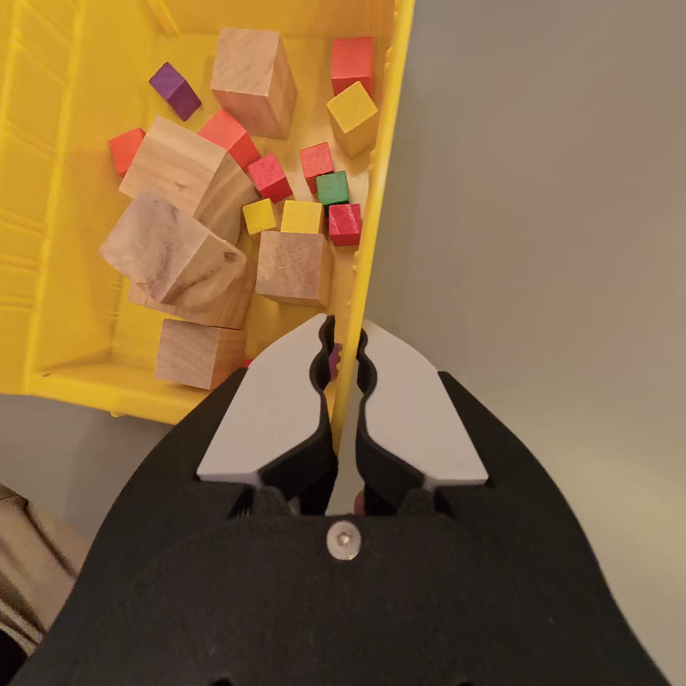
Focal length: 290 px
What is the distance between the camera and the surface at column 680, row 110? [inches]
7.2
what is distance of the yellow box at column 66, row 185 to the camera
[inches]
7.1
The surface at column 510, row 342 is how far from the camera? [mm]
195
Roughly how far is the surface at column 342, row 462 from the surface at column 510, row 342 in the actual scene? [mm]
143
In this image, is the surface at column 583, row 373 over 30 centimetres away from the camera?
no
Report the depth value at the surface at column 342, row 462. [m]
0.207
